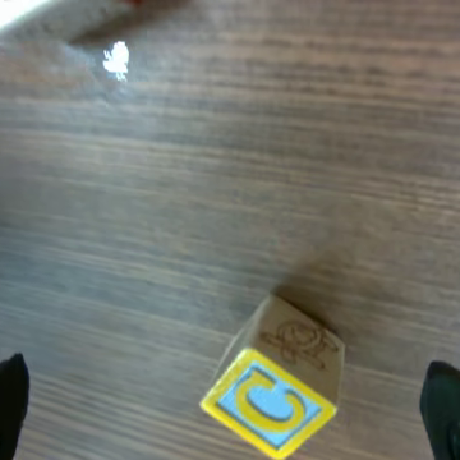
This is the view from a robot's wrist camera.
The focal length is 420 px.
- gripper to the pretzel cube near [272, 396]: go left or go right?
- For the pretzel cube near [272, 396], it's right.
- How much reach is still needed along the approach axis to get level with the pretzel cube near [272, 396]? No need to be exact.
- It's 0.01 metres.
